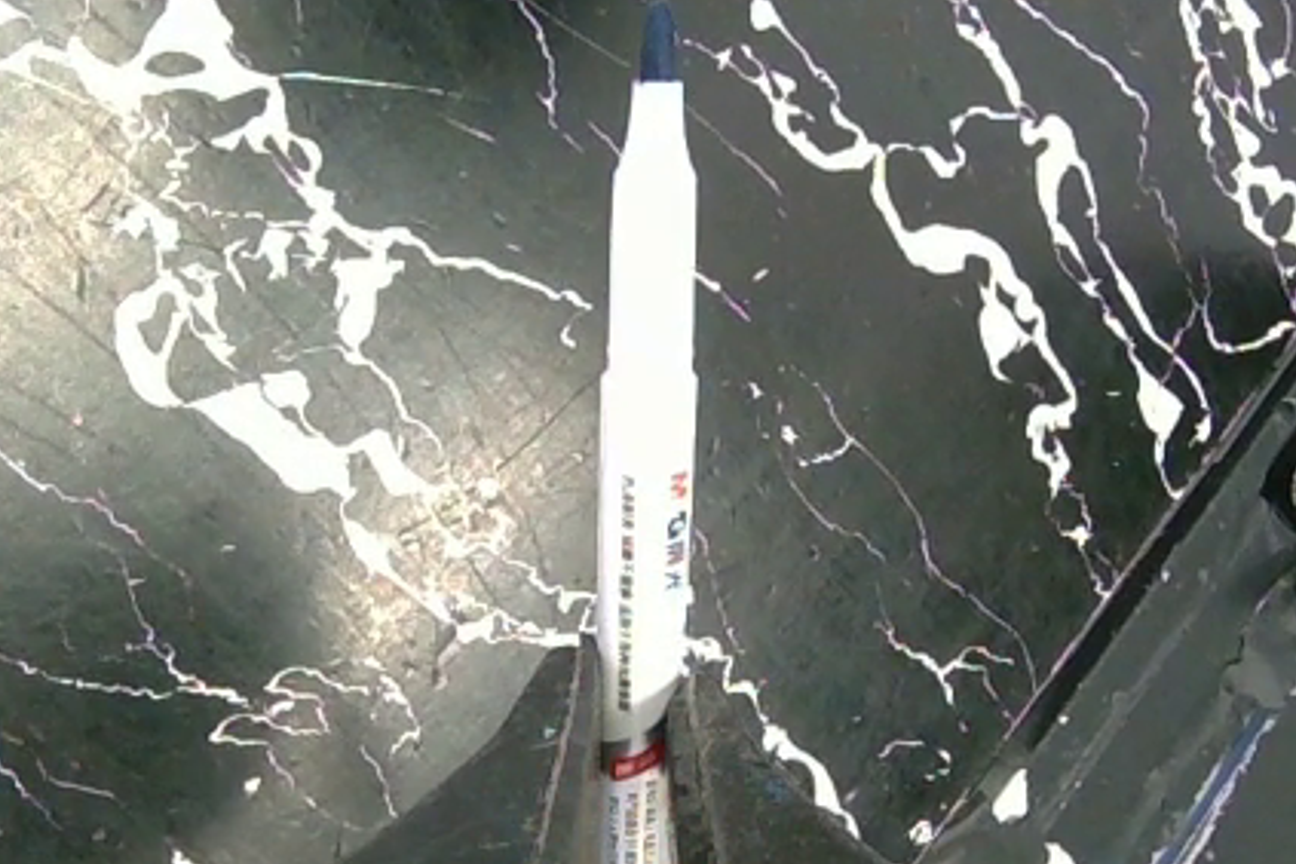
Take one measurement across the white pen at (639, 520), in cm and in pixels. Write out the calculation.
Actual size: about 1.0 cm
Endpoints: (600, 519), (692, 522)
Size in pixels = sqrt((692 - 600)^2 + (522 - 519)^2) = 92 px
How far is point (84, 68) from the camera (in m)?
0.20
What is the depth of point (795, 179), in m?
0.27
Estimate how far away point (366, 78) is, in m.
0.23
